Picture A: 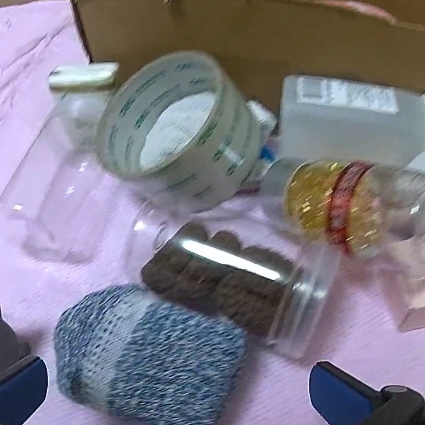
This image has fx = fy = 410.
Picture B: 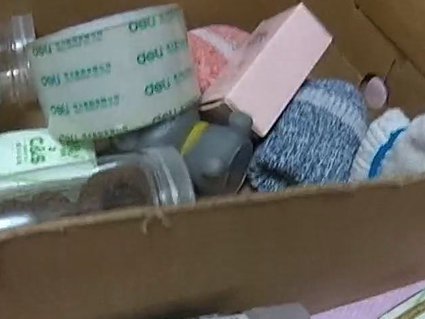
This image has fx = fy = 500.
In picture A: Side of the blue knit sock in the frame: left.
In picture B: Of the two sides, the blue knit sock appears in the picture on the right.
